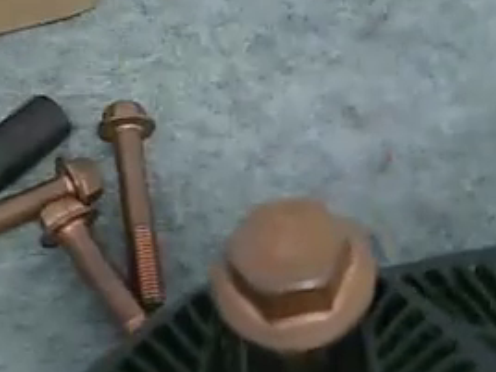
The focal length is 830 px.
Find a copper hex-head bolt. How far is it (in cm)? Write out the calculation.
Location: (293, 282)
Edge pixels: (230, 236), (357, 319)
Span in the image = √((357 − 230)² + (319 − 236)²) = 152 px
Physical span ≈ 2.0 cm
Distance from the camera = focal length × physical span ÷ span in the image = 830 × 2.0 ÷ 152 = 10.9 cm
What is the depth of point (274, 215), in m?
0.109
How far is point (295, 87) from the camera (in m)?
0.354
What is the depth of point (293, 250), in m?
0.106
